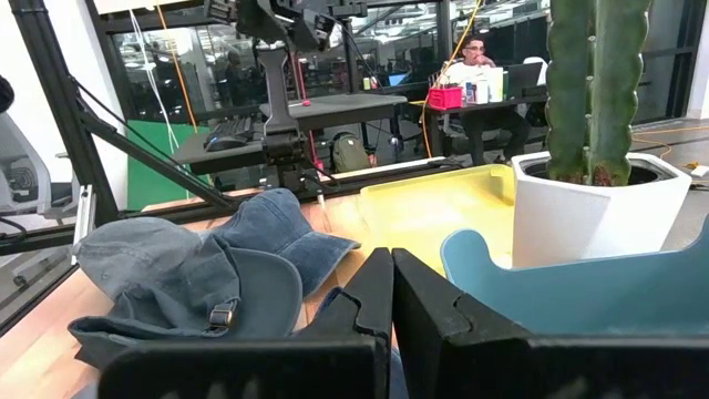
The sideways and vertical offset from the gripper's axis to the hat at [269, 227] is 13.3 centimetres left and 14.5 centimetres down.
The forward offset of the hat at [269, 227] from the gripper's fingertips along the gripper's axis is 33.9 centimetres.
